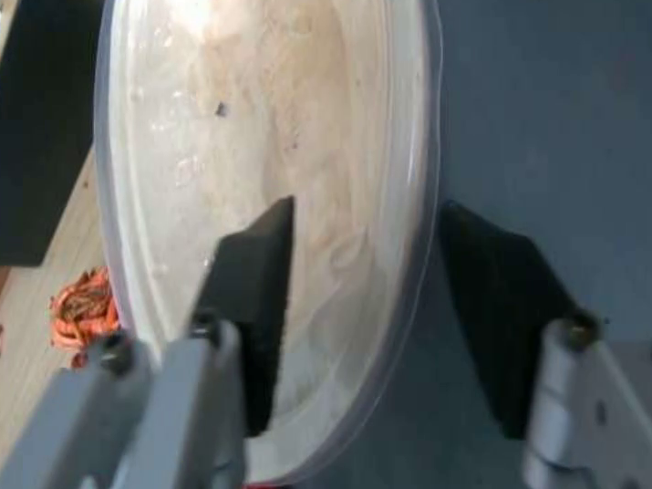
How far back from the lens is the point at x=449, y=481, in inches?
That's 5.8 inches.
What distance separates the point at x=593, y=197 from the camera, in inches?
The point at x=593, y=197 sits about 4.9 inches away.
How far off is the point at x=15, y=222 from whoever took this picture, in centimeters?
The camera is 39.1 centimeters from the point at x=15, y=222.
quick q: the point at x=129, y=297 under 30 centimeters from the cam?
Yep
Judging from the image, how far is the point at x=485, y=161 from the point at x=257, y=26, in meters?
Best guess: 0.102 meters.
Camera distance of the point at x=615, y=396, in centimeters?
Roughly 7.3 centimeters.
